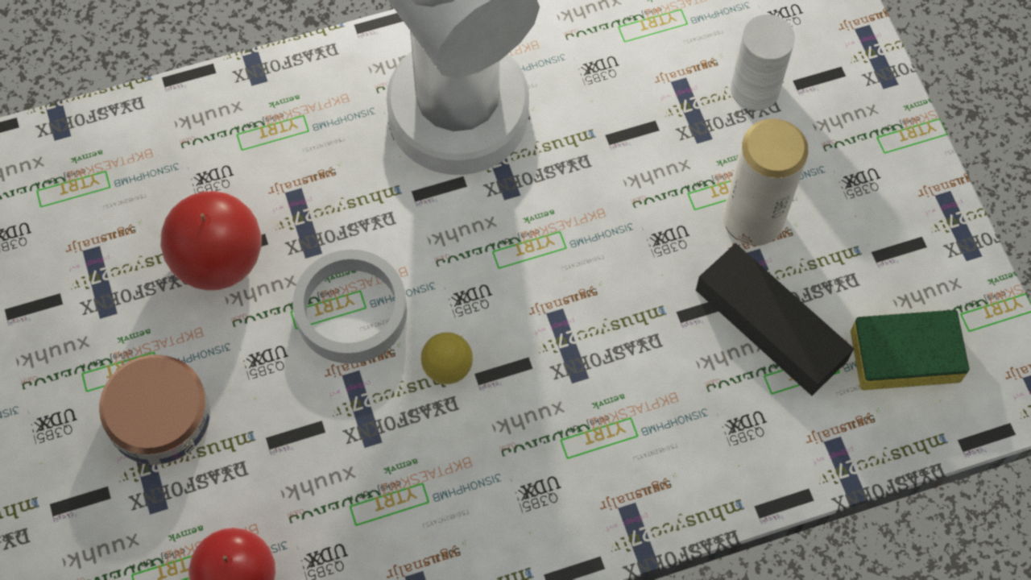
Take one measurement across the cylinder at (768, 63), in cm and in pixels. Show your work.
Actual span ≈ 4.3 cm
Edges: (738, 56), (786, 68)
Apparent span = √((786 − 738)² + (68 − 56)²) = 49 px
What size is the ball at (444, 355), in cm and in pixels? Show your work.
Actual span ≈ 4.2 cm
Edges: (428, 339), (465, 376)
Apparent span = √((465 − 428)² + (376 − 339)²) = 52 px
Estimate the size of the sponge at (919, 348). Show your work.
Actual span ≈ 9.1 cm
Edges: (854, 354), (964, 345)
Apparent span = √((964 − 854)² + (354 − 345)²) = 110 px
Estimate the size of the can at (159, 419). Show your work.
Actual span ≈ 8.9 cm
Edges: (130, 361), (179, 459)
Apparent span = √((179 − 130)² + (459 − 361)²) = 110 px
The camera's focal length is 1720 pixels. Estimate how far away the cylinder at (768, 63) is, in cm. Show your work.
Depth = focal length × actual span ÷ apparent span = 1720 × 4.3 ÷ 49 = 150.9 cm
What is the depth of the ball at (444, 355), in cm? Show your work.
Depth = focal length × actual span ÷ apparent span = 1720 × 4.2 ÷ 52 = 138.9 cm
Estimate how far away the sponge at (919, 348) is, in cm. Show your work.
Depth = focal length × actual span ÷ apparent span = 1720 × 9.1 ÷ 110 = 142.3 cm
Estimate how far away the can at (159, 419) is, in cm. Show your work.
Depth = focal length × actual span ÷ apparent span = 1720 × 8.9 ÷ 110 = 139.2 cm
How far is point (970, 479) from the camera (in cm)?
226.2
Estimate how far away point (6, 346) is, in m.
1.431
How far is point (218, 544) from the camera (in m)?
1.304
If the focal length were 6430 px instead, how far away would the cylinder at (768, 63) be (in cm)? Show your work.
Depth = focal length × actual span ÷ apparent span = 6430 × 4.3 ÷ 49 = 564.3 cm
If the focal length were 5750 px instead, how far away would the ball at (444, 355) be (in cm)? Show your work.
Depth = focal length × actual span ÷ apparent span = 5750 × 4.2 ÷ 52 = 464.4 cm
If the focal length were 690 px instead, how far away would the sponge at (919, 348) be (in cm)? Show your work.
Depth = focal length × actual span ÷ apparent span = 690 × 9.1 ÷ 110 = 57.1 cm
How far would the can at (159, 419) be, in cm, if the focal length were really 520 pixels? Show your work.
Depth = focal length × actual span ÷ apparent span = 520 × 8.9 ÷ 110 = 42.1 cm
